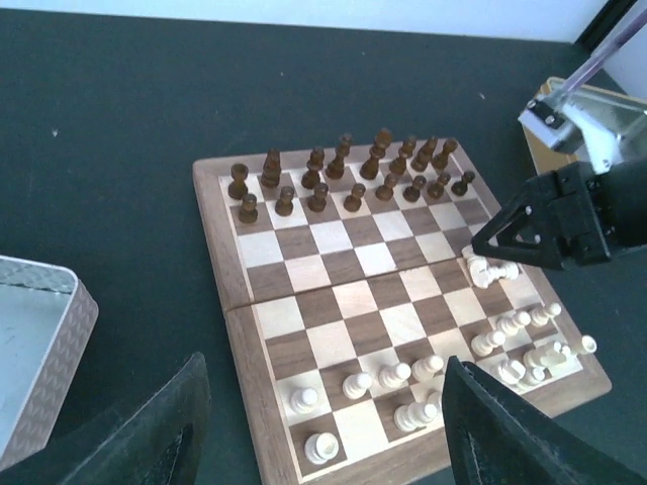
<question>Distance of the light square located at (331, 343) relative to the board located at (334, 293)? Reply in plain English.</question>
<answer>Straight-line distance, the board located at (334, 293) to the light square located at (331, 343): 40 millimeters.</answer>
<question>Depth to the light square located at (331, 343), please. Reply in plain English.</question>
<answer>The camera is separated from the light square located at (331, 343) by 288 millimeters.</answer>
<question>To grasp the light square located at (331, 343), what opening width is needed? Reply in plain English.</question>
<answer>The width of the light square located at (331, 343) is 28 millimeters.</answer>
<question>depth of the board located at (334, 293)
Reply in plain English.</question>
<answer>Looking through the camera, the board located at (334, 293) is about 309 millimeters away.</answer>
